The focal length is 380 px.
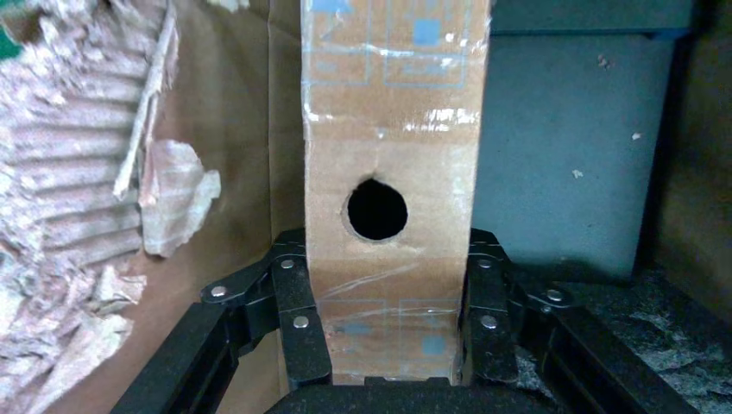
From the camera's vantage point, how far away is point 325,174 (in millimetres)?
111
